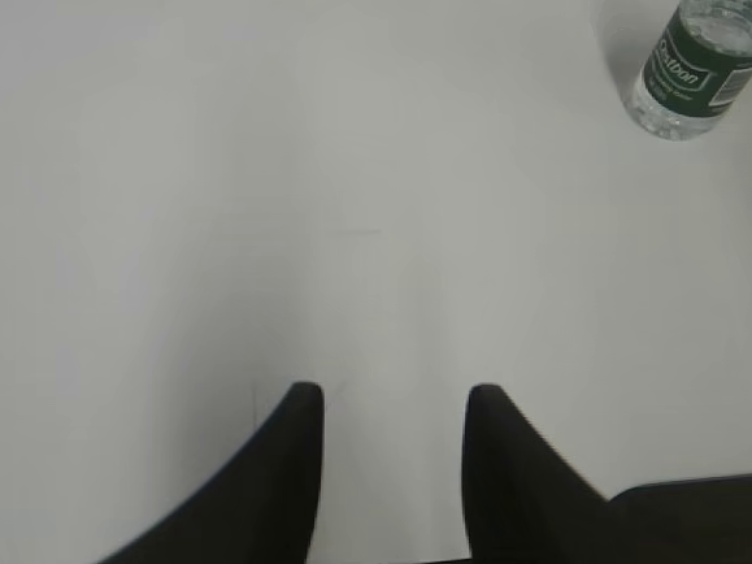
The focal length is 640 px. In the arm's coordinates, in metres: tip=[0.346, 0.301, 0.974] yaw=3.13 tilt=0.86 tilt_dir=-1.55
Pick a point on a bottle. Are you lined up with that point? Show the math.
Bottle: at (703, 53)
Going straight down, the gripper lands at: (407, 520)
Offset right in the image ≈ 0.159 m
Offset up in the image ≈ 0.227 m
Image right, in the arm's axes = (cos(yaw), sin(yaw)) = (cos(3.13), sin(3.13)) = (-1.000, 0.012)
Image up, in the arm's axes = (-sin(yaw), cos(yaw)) = (-0.012, -1.000)
Move = offset right × image right + offset up × image up = 0.159 × (-1.000, 0.012) + 0.227 × (-0.012, -1.000) = (-0.162, -0.225) m
Target = tip + move = (0.346, 0.301) + (-0.162, -0.225) = (0.184, 0.076) m
Distance to move = √((-0.162)² + (-0.225)²) = 0.277 m
Lined up (within 0.02 m)? 0.277 ≥ 0.02, so no
